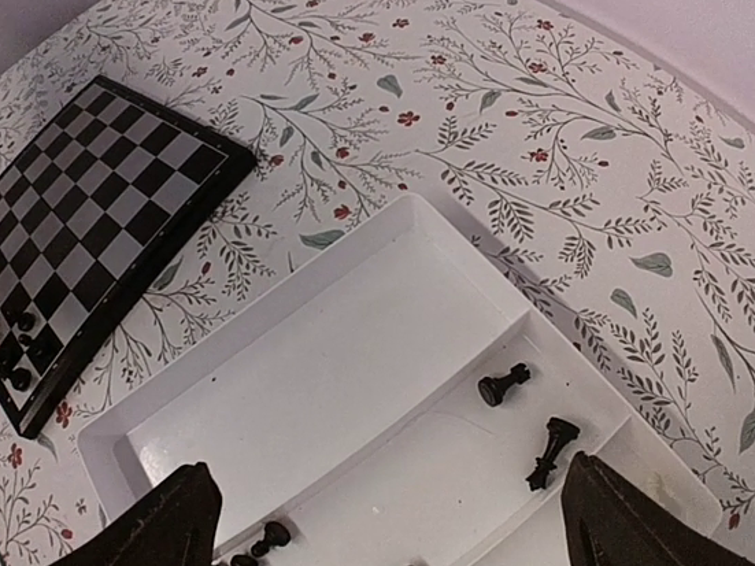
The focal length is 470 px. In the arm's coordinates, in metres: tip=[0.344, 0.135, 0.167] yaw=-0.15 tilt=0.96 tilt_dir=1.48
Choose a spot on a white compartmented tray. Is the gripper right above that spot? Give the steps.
White compartmented tray: pixel (335, 415)
Where the gripper would land: (414, 493)
Gap right in the picture ≈ -0.043 m
Gap up in the picture ≈ 0.045 m
Picture right, in the arm's axes = (cos(yaw), sin(yaw)) = (cos(-0.15), sin(-0.15)) = (0.989, -0.149)
Picture up, in the arm's axes = (-sin(yaw), cos(yaw)) = (0.149, 0.989)
Move = gap right · picture right + gap up · picture up = -0.043 · (0.989, -0.149) + 0.045 · (0.149, 0.989) = (-0.036, 0.051) m
Goal = tip + move = (0.344, 0.135) + (-0.036, 0.051) = (0.308, 0.186) m
Distance to move = √((-0.036)² + 0.051²) = 0.062 m
Lined up (within 0.02 m)? 0.062 ≥ 0.02, so no
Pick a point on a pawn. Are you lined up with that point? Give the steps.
Pawn: pixel (493, 388)
Where the gripper would land: (414, 493)
Gap right in the picture ≈ 0.046 m
Gap up in the picture ≈ 0.052 m
Picture right, in the arm's axes = (cos(yaw), sin(yaw)) = (cos(-0.15), sin(-0.15)) = (0.989, -0.149)
Picture up, in the arm's axes = (-sin(yaw), cos(yaw)) = (0.149, 0.989)
Move = gap right · picture right + gap up · picture up = 0.046 · (0.989, -0.149) + 0.052 · (0.149, 0.989) = (0.053, 0.045) m
Goal = tip + move = (0.344, 0.135) + (0.053, 0.045) = (0.397, 0.180) m
Distance to move = √(0.053² + 0.045²) = 0.070 m
Lined up (within 0.02 m)? 0.070 ≥ 0.02, so no
